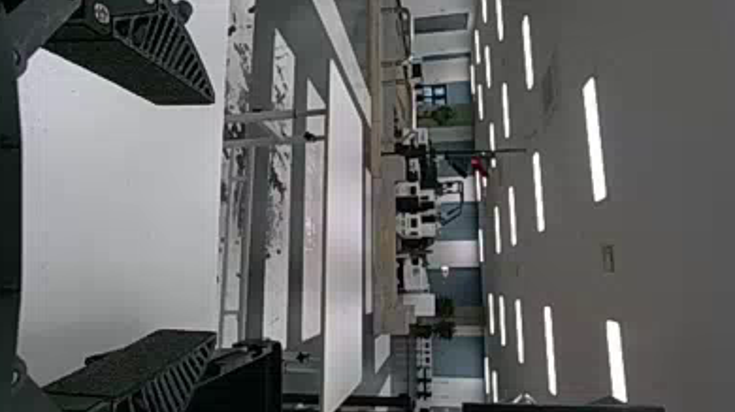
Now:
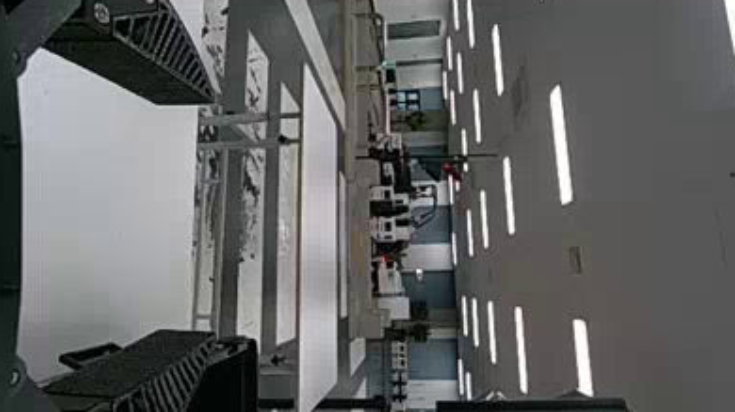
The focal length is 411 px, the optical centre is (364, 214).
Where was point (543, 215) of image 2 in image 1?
[575, 212]
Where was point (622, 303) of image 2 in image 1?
[659, 305]
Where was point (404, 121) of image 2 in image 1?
[430, 116]
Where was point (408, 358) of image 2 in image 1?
[432, 355]
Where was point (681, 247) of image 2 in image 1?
[726, 247]
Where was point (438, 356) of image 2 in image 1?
[463, 354]
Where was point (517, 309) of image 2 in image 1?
[546, 308]
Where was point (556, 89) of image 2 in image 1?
[590, 82]
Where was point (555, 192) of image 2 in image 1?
[587, 188]
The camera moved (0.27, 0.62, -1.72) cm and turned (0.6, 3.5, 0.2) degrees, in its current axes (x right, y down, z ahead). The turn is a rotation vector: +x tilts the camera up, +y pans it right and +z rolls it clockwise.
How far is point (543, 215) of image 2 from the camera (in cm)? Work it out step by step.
Match in image 1: (575, 212)
Lens distortion: small
Corrected for the turn = (575, 212) rotated by (-0.6, -3.5, -0.2) degrees = (544, 216)
Disparity in x = 544 − 543 = 1 px, too small to triangulate
Depth by eye ≈ 498.5 cm
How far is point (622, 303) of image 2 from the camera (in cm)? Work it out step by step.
Match in image 1: (659, 305)
Lens distortion: small
Corrected for the turn = (659, 305) rotated by (-0.6, -3.5, -0.2) degrees = (623, 305)
Disparity in y = 305 − 303 = 2 px, too small to triangulate
Depth by eye ≈ 317.5 cm
